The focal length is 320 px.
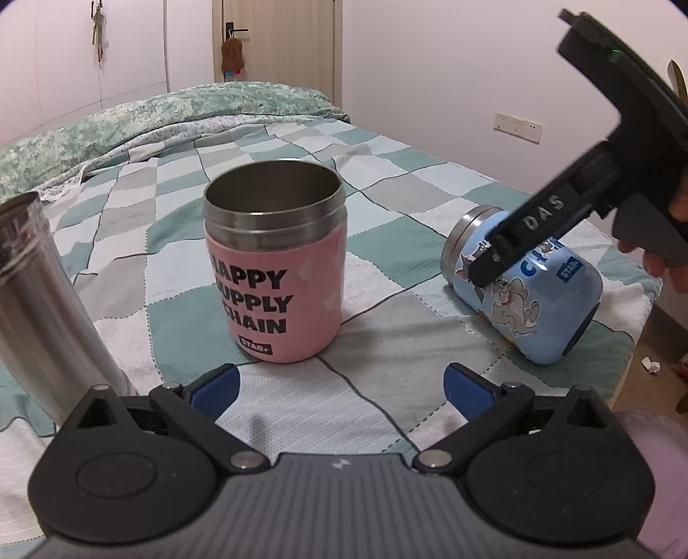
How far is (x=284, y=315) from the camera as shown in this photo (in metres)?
0.172

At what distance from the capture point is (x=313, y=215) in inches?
5.72

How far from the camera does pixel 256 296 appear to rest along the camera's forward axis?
0.162m

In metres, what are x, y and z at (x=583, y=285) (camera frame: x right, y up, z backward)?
(0.147, 0.002, -0.156)

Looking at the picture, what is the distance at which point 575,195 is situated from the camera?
0.385ft

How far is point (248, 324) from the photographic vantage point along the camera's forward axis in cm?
17.9

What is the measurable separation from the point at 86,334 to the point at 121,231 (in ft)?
0.987

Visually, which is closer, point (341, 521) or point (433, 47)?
point (341, 521)

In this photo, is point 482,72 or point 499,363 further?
point 482,72

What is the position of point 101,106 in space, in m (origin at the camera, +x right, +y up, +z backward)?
(-1.421, 1.066, -1.253)

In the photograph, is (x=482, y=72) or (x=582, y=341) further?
(x=482, y=72)

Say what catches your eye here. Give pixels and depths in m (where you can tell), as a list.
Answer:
- blue cartoon-printed steel cup (533,297): 0.171 m
- tall steel tumbler (39,301)
- rumpled green blanket (129,116): 0.650 m
- pink cup (275,267): 0.151 m

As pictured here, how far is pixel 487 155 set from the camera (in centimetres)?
137.5

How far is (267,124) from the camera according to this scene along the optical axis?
2.577 feet

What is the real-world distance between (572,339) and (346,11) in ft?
8.267

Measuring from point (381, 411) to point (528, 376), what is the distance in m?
0.105

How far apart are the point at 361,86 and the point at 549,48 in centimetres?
137.4

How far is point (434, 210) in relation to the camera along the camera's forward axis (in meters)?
0.376
